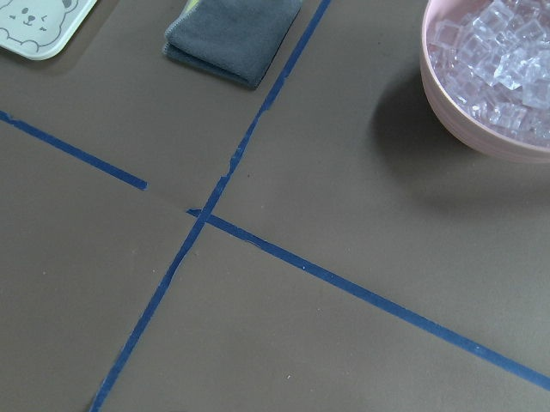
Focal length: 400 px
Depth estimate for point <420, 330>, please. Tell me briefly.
The camera is 34.9 cm from point <420, 330>.
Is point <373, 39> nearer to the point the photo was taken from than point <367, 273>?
No.
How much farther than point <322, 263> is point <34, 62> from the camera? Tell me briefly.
That's about 10.0 cm.
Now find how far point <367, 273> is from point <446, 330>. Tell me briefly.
8.2 cm or so.
